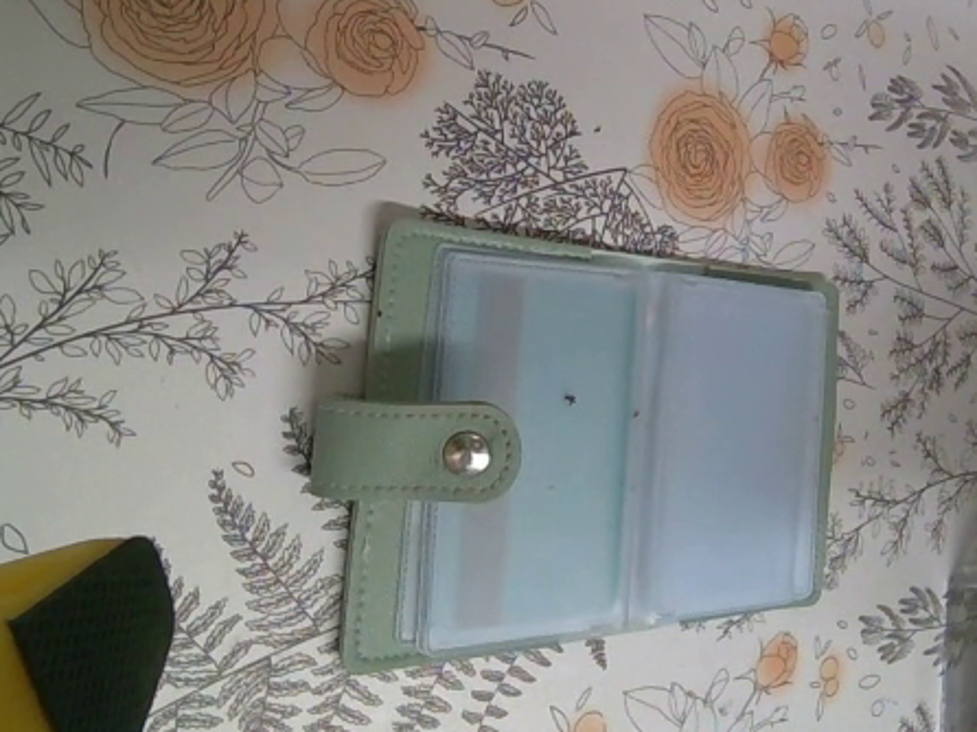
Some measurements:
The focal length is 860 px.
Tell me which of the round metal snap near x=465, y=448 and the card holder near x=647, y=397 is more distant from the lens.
card holder
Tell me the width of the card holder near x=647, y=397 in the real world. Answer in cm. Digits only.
10.0
